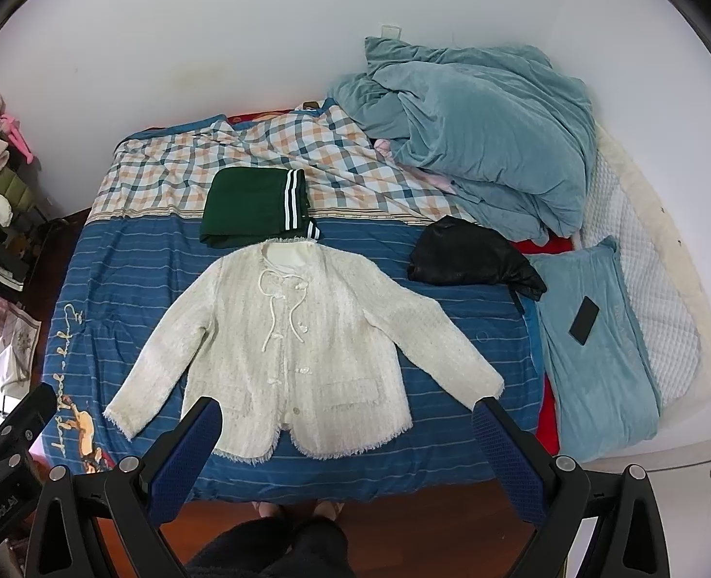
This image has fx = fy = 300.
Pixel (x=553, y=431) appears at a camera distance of 61 cm.
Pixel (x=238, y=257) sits 75 cm from the camera.
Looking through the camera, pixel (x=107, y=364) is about 57 cm away.
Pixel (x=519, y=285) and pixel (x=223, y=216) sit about 88 cm from each other.
